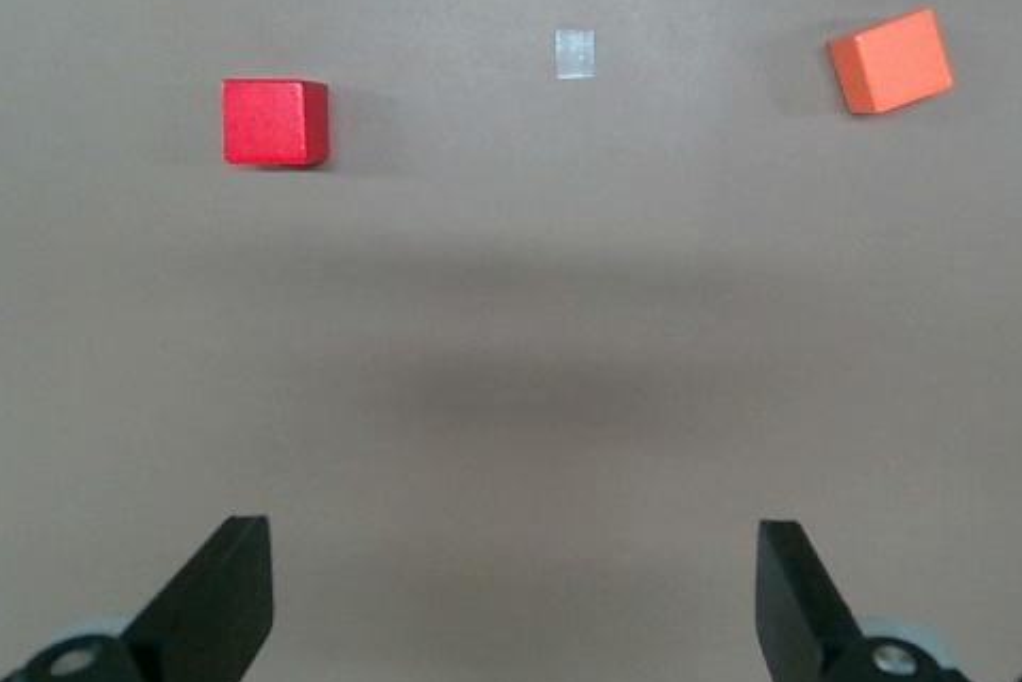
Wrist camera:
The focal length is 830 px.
Input: the orange-red cube how wide
Reply in plain English.
Output: A gripper closing on the orange-red cube needs an opening of about 6.4 centimetres.
Input: How far does the orange-red cube lie from the point of view of this shot? Reply in plain English.
Output: The estimated depth of the orange-red cube from the camera is 48.6 centimetres.
